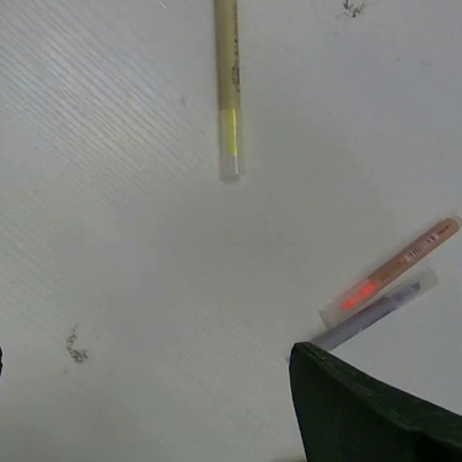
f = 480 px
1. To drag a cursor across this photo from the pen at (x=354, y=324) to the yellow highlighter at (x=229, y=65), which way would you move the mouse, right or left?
Left
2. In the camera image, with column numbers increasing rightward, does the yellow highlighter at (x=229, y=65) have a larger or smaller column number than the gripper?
Larger
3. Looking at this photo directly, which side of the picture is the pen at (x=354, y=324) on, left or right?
Right
